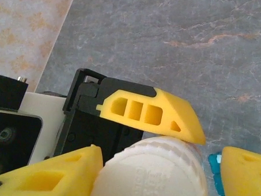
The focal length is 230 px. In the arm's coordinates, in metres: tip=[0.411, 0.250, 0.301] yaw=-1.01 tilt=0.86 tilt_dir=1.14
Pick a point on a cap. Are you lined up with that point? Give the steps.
Cap: pixel (148, 175)
Going straight down, the gripper lands at: (162, 157)
Gap right in the picture ≈ 0.001 m
Gap up in the picture ≈ -0.004 m
Picture right, in the arm's axes = (cos(yaw), sin(yaw)) = (cos(-1.01), sin(-1.01)) = (0.532, -0.847)
Picture up, in the arm's axes = (-sin(yaw), cos(yaw)) = (0.847, 0.532)
Move = gap right · picture right + gap up · picture up = 0.001 · (0.532, -0.847) + (-0.004) · (0.847, 0.532) = (-0.003, -0.003) m
Target = tip + move = (0.411, 0.250) + (-0.003, -0.003) = (0.408, 0.247) m
Distance to move = √((-0.003)² + (-0.003)²) = 0.004 m
Lined up (within 0.02 m)? 0.004 < 0.02, so yes
